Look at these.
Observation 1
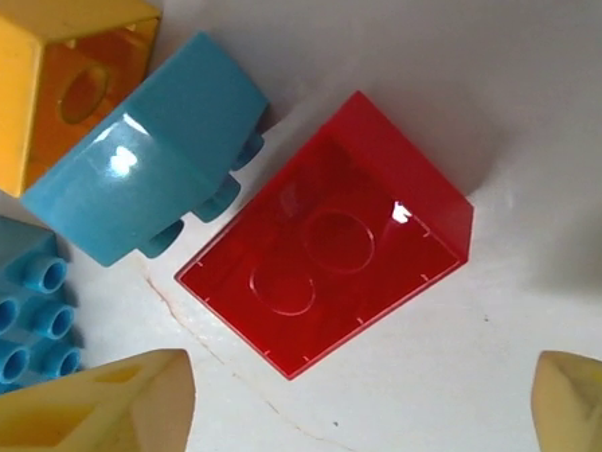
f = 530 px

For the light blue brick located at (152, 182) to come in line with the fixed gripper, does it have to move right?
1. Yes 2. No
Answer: 1. Yes
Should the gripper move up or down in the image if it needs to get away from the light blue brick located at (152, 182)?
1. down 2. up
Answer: 1. down
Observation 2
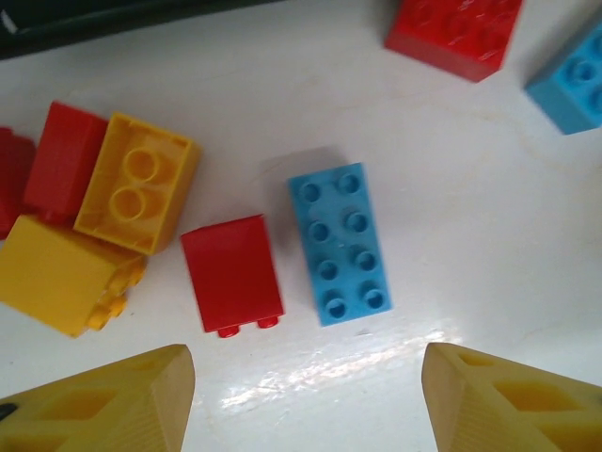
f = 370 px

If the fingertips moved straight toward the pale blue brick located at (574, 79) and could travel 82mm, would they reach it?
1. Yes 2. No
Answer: 2. No
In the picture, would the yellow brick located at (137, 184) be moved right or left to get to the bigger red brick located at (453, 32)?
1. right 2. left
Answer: 1. right
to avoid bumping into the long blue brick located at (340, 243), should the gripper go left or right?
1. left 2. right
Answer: 1. left
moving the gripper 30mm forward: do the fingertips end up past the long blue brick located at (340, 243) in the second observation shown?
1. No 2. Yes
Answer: 1. No
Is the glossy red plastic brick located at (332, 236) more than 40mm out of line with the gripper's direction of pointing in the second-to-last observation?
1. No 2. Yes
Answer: 1. No
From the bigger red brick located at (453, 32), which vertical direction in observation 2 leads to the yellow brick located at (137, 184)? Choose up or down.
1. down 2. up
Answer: 1. down
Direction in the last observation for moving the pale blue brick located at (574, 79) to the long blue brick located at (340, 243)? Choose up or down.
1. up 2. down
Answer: 2. down
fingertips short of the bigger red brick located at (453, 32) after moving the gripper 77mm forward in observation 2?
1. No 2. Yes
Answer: 2. Yes
